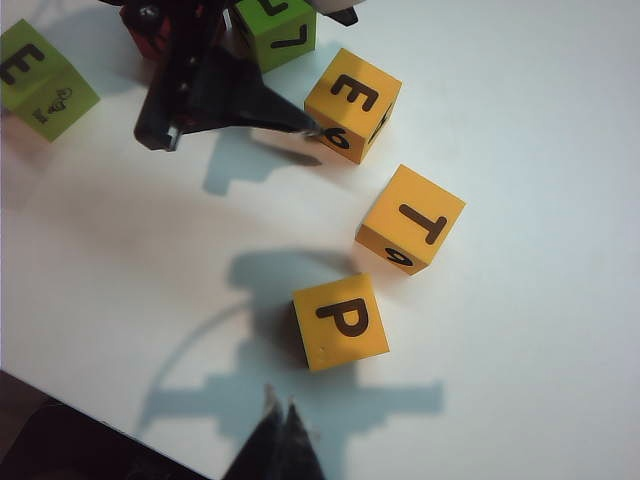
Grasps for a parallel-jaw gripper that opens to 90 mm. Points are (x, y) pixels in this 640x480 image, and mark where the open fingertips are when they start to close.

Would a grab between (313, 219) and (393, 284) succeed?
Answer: No

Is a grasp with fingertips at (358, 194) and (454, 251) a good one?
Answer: Yes

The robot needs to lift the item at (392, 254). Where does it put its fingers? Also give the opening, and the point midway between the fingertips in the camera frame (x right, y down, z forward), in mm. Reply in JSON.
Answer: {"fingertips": [[361, 198], [448, 251]], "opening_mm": 73, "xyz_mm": [57, -10, 326]}

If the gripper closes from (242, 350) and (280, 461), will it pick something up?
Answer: No

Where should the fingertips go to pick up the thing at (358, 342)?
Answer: [[284, 336], [387, 310]]

